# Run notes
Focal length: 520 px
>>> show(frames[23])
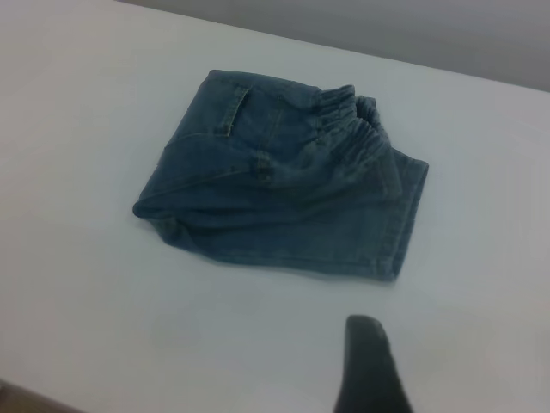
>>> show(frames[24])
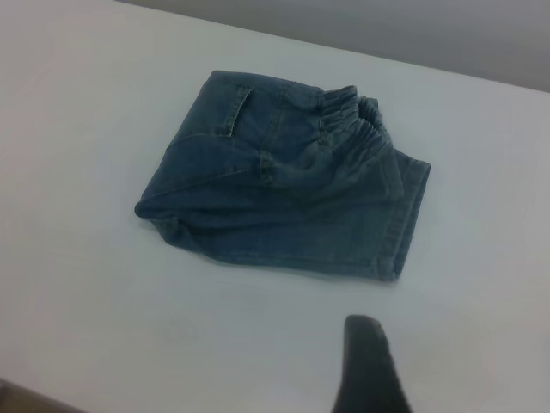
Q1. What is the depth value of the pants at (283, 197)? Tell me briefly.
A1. The estimated depth of the pants at (283, 197) from the camera is 530 millimeters.

